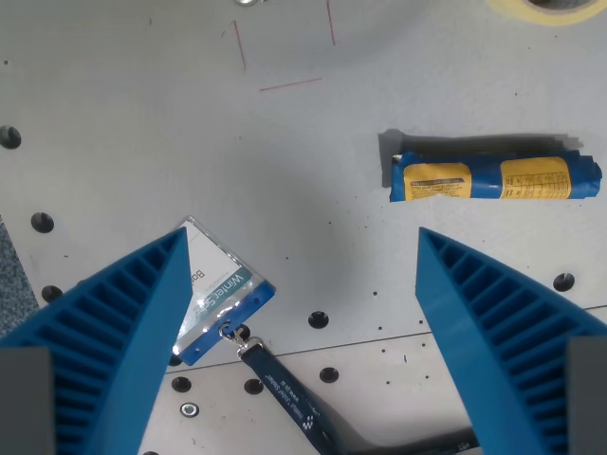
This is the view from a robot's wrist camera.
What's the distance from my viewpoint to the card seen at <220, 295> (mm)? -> Close to 491 mm.
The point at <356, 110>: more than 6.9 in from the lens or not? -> yes
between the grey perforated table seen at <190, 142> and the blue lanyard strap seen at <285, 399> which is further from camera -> The blue lanyard strap is the farther one.
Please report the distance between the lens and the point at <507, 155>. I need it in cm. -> Around 43.2 cm.
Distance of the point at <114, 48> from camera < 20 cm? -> no
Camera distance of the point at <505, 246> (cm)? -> Around 47.9 cm.
